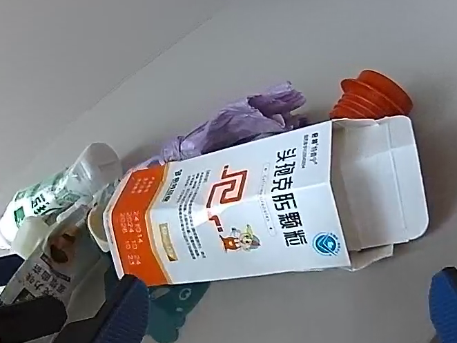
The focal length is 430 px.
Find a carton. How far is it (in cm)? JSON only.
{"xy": [327, 196], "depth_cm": 16.0}
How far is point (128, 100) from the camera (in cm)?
47.5
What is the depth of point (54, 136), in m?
0.49
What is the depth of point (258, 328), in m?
0.18
